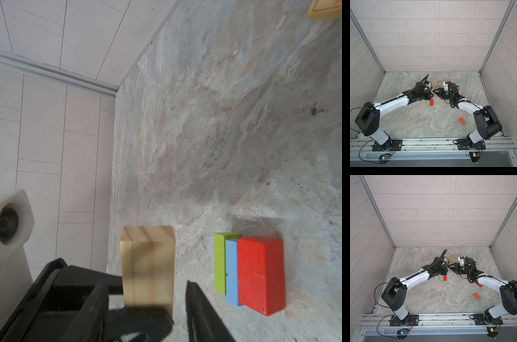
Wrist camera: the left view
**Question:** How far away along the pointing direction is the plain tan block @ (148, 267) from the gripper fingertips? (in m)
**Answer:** The plain tan block @ (148, 267) is 0.012 metres ahead.

